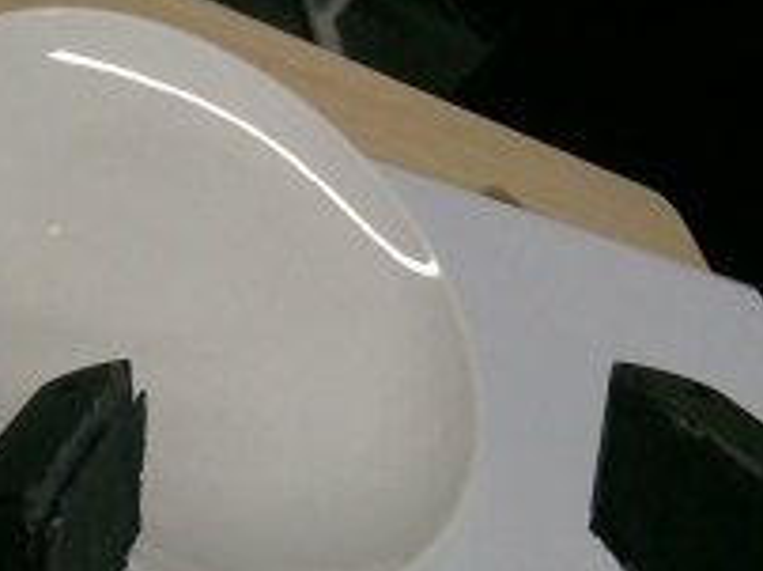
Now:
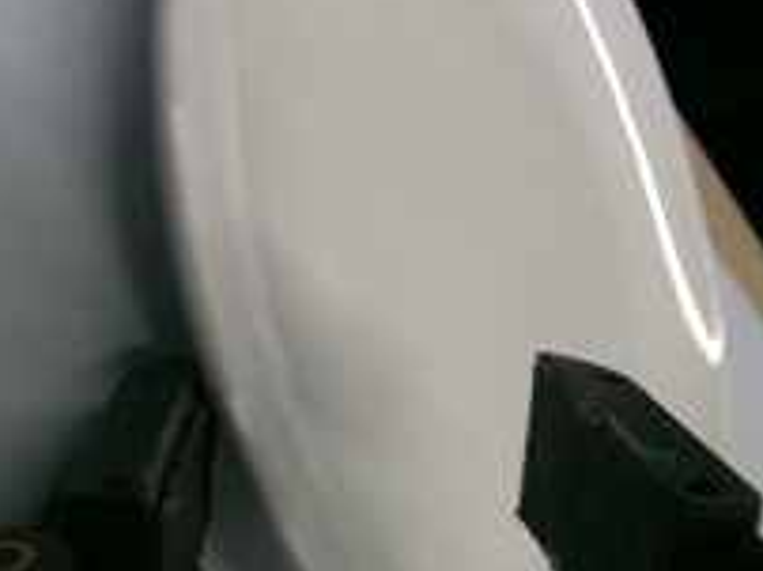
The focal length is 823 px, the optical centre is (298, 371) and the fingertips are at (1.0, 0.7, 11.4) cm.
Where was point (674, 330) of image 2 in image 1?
[389, 268]
